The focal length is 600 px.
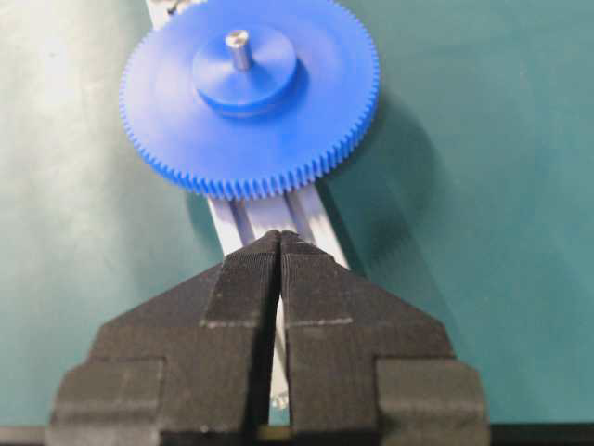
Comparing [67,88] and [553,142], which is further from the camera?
[67,88]

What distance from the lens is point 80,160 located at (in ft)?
1.295

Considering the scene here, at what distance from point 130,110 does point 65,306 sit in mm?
117

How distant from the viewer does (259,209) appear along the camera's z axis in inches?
12.85

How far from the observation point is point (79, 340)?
1.091 ft

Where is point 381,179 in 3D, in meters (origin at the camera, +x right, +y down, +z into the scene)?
(0.052, -0.031, 0.355)

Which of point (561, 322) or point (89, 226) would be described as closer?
point (561, 322)

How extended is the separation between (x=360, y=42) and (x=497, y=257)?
141 millimetres

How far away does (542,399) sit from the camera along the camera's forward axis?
285 mm

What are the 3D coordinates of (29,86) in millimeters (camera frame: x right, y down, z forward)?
(-191, -105, 435)

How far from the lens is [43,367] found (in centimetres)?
32.7

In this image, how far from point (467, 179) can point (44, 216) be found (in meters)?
0.259

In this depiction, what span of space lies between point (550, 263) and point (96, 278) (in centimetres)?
25.1

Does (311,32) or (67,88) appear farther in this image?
(67,88)

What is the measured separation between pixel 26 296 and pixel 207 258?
0.356ft

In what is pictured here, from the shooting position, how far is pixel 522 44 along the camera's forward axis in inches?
15.36

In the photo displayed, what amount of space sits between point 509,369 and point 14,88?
1.244ft

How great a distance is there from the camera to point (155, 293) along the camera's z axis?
1.115 feet

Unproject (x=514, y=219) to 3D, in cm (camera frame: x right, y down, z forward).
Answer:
(12.1, -0.7, 33.1)

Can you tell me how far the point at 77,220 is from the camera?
372mm

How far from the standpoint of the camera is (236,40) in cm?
31.6
